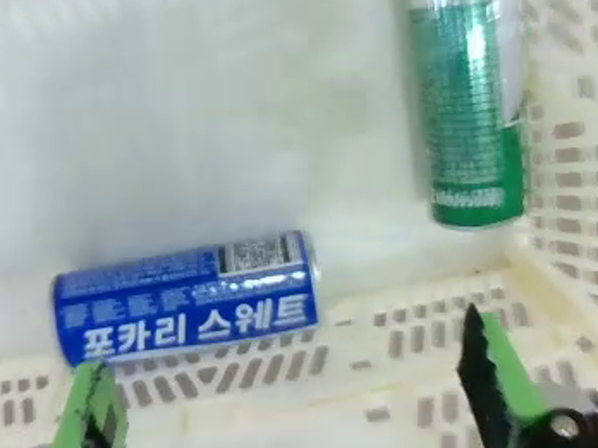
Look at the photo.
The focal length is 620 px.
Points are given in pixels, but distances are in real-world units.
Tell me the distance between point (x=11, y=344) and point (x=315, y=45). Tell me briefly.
Estimated: 24.4 centimeters.

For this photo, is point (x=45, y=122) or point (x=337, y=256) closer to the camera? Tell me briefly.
Point (x=45, y=122), I think.

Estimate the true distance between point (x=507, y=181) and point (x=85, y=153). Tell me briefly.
Roughly 21.2 centimeters in a straight line.

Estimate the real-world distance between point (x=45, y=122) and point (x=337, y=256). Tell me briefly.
The distance is about 17.2 centimeters.

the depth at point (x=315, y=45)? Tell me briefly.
About 30.1 centimeters.

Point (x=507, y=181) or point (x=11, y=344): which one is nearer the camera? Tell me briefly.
It's point (x=507, y=181).

